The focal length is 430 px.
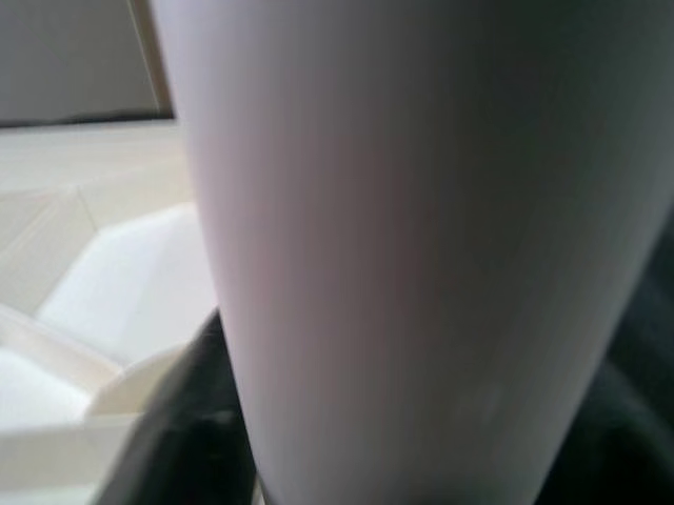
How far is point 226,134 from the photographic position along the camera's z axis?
4.9 cm

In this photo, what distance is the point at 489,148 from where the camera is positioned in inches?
1.60

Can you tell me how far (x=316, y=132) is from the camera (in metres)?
0.042

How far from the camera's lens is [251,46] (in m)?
0.042

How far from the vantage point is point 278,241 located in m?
0.051

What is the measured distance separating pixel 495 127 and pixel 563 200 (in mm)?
13

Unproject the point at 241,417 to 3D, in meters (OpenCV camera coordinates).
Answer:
(-0.014, 0.025, 0.062)

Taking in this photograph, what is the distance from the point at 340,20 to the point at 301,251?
0.95 inches

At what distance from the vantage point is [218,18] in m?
0.042

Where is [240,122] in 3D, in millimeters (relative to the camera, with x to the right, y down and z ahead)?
(-11, -14, 47)

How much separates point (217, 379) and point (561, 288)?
4.9 cm

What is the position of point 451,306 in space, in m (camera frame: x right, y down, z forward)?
(0.013, 0.007, 0.050)

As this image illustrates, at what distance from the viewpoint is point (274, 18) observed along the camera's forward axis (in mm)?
39

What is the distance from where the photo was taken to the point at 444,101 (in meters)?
0.039

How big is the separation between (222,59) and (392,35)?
0.73 inches

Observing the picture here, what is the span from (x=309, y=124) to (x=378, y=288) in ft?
0.065

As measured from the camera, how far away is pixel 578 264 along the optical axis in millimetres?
53

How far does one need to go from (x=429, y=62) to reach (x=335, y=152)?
0.012 meters
